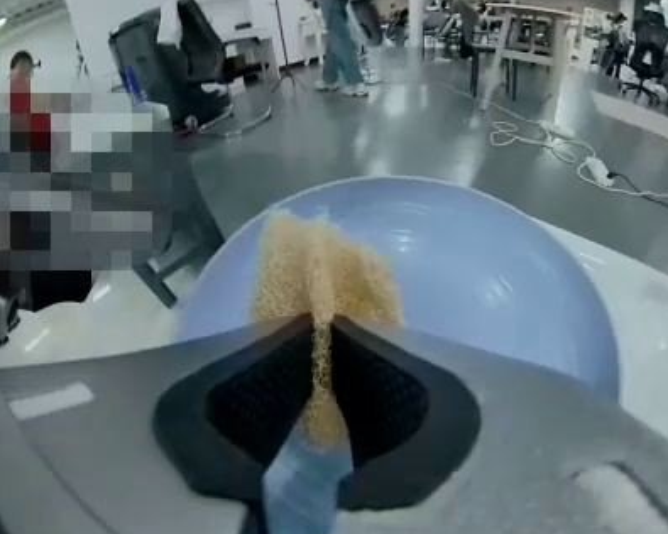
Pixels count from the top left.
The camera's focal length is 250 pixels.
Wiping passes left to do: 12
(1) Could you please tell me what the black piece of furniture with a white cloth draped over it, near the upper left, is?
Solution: An office chair
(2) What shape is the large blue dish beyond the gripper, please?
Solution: The dish is round, with a curved rim.
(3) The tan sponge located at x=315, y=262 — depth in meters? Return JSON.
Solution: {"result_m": 0.11}
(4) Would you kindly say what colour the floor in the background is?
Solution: The floor is grey.
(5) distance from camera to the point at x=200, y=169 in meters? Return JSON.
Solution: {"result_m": 1.34}
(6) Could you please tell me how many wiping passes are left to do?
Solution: 12 wiping passes
